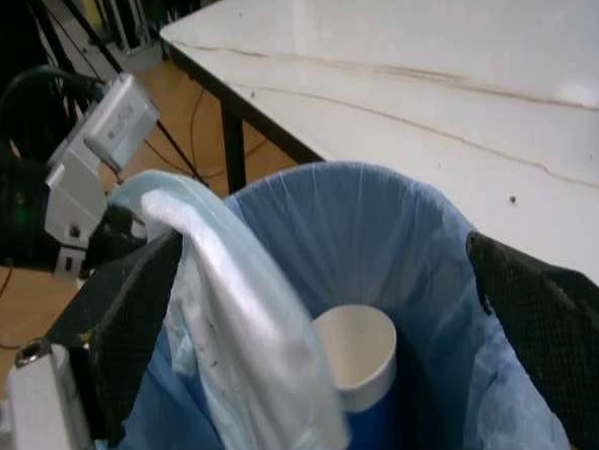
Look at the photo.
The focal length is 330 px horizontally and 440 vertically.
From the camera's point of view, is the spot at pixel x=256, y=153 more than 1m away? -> yes
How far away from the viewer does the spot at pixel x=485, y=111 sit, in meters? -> 0.401m
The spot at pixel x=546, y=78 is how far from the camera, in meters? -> 0.431m
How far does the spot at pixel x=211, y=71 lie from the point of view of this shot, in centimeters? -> 60.0cm
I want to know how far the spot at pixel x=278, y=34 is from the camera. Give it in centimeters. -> 68.0cm
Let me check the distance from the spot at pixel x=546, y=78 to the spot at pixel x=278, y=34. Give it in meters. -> 0.466m
